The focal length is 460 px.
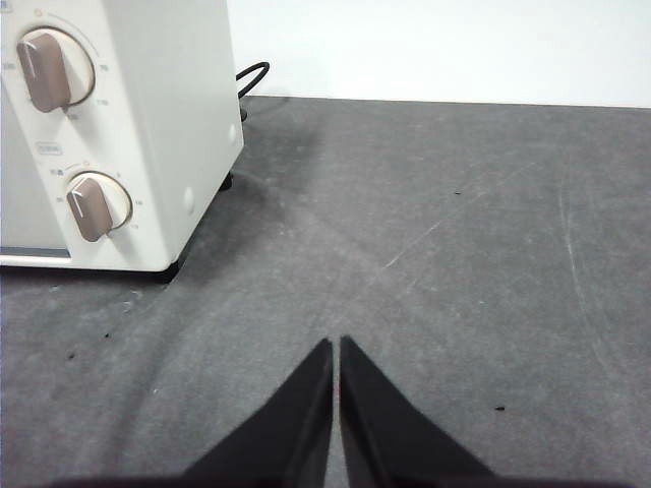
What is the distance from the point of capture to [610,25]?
601mm

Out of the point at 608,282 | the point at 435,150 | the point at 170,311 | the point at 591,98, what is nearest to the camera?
the point at 170,311

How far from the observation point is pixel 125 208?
0.267m

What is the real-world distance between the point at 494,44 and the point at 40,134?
58.0 centimetres

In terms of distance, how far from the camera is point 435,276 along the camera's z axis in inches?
13.18

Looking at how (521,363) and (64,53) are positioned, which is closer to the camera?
(64,53)

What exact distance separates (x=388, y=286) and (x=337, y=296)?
3.8cm

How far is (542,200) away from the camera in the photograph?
0.429 meters

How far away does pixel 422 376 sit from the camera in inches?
10.18

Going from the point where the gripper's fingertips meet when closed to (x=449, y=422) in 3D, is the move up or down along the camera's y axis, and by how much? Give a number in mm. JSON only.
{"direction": "down", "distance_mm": 62}

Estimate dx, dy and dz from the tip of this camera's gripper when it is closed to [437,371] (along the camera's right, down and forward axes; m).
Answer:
(0.058, 0.044, 0.139)

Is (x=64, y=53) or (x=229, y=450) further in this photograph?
(x=64, y=53)

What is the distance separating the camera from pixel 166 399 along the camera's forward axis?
246 mm

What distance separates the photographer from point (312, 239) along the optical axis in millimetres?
375

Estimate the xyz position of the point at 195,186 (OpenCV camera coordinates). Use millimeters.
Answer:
(-100, -41, 334)

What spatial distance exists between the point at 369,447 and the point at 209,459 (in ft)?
0.086

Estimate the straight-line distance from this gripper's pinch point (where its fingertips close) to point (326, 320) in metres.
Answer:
0.174

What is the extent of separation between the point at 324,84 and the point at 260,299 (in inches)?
18.32

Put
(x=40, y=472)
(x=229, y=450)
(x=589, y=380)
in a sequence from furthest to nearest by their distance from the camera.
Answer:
(x=589, y=380) → (x=40, y=472) → (x=229, y=450)

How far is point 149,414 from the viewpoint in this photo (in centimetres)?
23.8

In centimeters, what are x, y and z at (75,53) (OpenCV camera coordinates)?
(-12.4, -9.1, 22.1)

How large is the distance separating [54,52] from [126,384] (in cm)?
17.3

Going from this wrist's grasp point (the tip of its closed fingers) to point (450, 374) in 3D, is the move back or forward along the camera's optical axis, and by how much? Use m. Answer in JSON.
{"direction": "forward", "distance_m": 0.137}

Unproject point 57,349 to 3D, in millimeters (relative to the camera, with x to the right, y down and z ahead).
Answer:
(-165, 64, 275)

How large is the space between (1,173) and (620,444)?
1.186 ft

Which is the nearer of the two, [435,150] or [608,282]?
[608,282]

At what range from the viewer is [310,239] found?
0.375 meters
